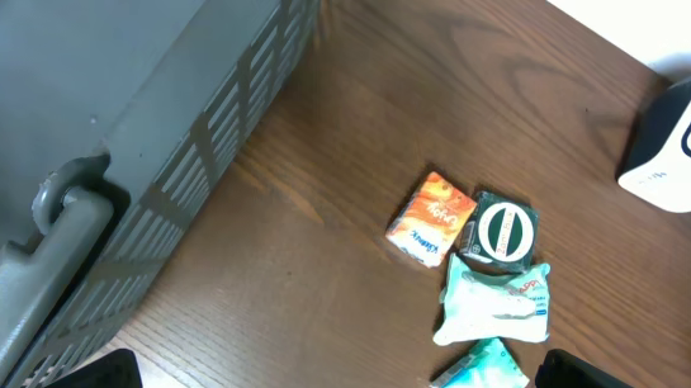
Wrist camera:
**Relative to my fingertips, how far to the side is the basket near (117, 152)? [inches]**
Just about 2.2 in to the left.

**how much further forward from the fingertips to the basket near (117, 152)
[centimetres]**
Close to 3.2 cm.

